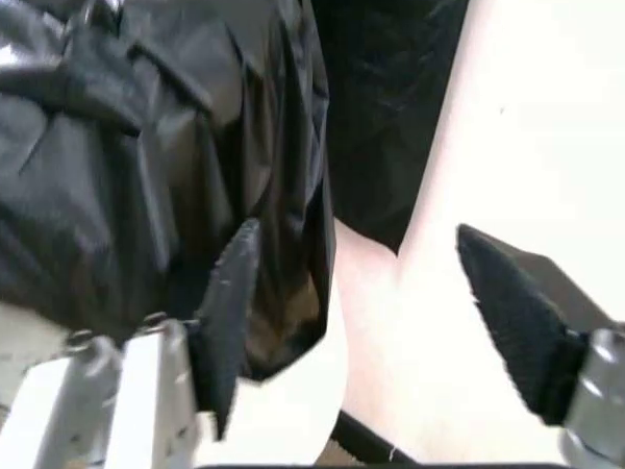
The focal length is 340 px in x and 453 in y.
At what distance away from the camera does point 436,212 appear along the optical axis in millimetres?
375

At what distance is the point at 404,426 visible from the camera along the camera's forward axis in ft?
1.592

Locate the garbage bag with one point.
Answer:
(142, 142)

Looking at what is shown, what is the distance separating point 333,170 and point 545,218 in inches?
8.64

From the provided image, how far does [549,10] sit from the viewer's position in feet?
0.912

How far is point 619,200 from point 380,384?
12.41 inches

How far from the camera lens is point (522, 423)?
398 millimetres

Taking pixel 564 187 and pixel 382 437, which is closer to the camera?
pixel 564 187

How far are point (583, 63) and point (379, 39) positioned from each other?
0.171 metres

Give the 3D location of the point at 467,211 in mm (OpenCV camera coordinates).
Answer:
(164, -19, 358)

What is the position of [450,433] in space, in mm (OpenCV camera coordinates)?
(186, 200, 451)

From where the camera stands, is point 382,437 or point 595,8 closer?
point 595,8

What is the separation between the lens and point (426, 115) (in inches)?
12.73

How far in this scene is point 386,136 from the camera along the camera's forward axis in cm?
34.9

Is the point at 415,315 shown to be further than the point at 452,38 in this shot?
Yes

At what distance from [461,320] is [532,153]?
6.30 inches

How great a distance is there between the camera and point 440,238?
15.00 inches

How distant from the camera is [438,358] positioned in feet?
1.403
